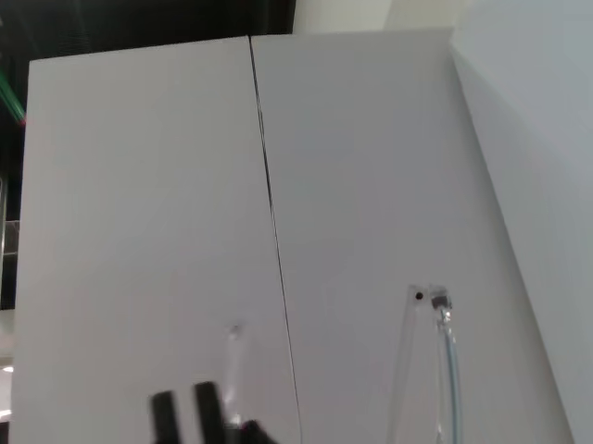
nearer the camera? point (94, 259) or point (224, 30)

Going with point (94, 259).

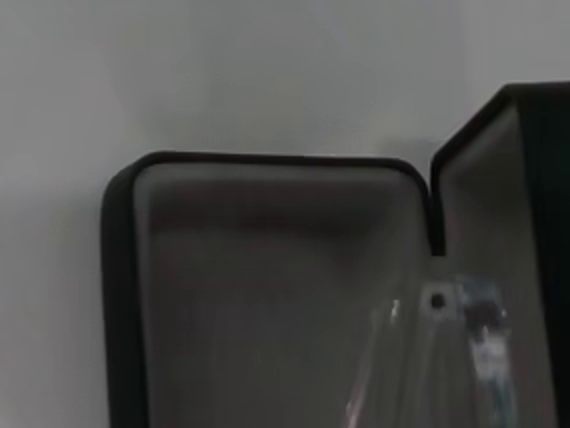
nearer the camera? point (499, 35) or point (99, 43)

Going with point (99, 43).

